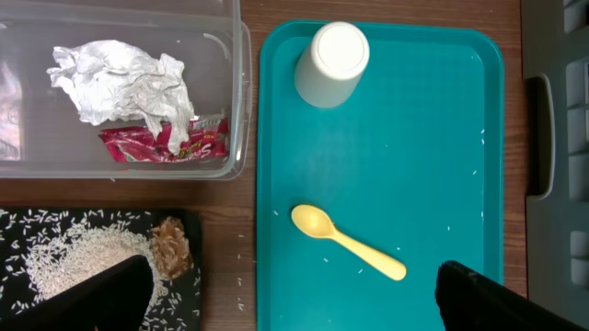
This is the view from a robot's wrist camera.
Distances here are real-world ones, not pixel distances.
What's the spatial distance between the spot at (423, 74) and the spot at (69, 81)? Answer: 0.405 m
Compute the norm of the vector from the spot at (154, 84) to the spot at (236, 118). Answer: 0.103 m
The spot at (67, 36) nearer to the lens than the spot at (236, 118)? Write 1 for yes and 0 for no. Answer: 0
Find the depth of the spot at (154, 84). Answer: 0.312 m
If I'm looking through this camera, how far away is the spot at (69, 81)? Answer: 0.308 m
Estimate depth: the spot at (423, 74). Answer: 0.377 m
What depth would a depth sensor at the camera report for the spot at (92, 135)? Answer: 0.336 m
